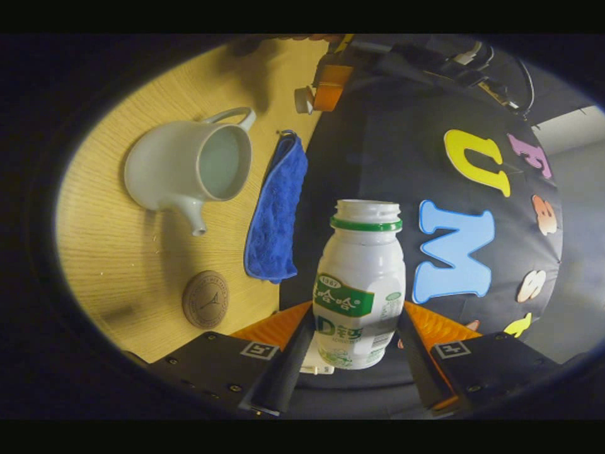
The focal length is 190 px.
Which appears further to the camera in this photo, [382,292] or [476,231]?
[476,231]

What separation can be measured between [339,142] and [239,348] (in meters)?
0.583

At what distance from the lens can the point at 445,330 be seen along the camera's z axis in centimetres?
7.0

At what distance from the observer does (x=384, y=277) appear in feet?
0.301

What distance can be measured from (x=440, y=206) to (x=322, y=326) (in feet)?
1.707

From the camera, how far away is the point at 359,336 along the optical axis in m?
0.098

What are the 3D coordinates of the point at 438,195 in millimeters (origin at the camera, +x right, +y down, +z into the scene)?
(382, -116, 440)

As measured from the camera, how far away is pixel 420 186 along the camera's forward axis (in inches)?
17.87

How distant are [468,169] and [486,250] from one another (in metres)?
0.313

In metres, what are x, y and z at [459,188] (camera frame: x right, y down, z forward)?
(0.464, -0.152, 0.421)

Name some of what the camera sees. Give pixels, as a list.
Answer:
- bench (109, 251)
- coaster (206, 298)

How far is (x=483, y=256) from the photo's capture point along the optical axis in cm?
38.7

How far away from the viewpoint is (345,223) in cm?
9.8

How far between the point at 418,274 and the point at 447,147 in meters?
0.481

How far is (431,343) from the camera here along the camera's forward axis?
0.062 meters

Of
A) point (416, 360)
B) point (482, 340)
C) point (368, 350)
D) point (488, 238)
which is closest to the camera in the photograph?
point (482, 340)

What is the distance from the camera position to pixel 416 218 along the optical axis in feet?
1.483

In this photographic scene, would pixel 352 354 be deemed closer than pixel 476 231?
Yes
